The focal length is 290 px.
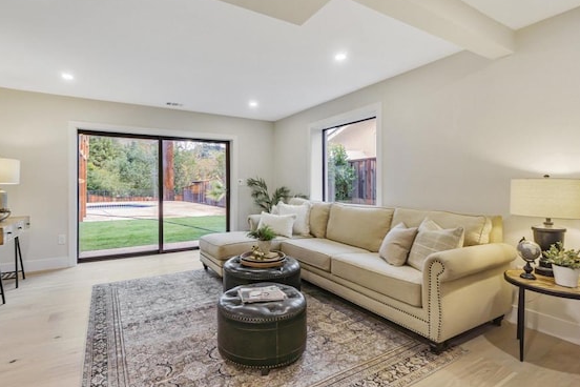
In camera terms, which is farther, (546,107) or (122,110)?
(122,110)

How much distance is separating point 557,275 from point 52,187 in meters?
5.50

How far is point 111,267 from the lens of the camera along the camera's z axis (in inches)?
160

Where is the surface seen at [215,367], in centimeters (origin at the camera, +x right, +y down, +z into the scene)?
(-48, 113, 189)

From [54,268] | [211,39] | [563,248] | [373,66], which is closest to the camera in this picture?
[563,248]

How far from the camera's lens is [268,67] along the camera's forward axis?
3244 millimetres

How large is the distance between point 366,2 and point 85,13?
6.56ft

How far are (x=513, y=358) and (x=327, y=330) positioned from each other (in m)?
1.26

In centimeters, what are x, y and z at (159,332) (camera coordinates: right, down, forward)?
(-105, 112, 231)

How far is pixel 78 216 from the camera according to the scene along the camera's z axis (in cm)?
427

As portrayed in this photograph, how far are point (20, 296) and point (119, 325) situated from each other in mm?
1548

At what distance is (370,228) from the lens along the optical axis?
10.9 ft

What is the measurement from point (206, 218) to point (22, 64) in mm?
3333

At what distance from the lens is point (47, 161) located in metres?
3.94

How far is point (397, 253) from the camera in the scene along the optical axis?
8.56ft

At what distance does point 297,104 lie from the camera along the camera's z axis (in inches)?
187

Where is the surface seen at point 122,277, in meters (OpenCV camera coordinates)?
(-2.15, 1.07, 3.66)

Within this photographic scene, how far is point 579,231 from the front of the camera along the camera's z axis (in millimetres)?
2316

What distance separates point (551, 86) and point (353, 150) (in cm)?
239

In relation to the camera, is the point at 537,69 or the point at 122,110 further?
the point at 122,110

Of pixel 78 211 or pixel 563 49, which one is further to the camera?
pixel 78 211

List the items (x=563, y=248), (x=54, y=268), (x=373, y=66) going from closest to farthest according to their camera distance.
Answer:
(x=563, y=248) → (x=373, y=66) → (x=54, y=268)

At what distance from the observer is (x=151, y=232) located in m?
4.90
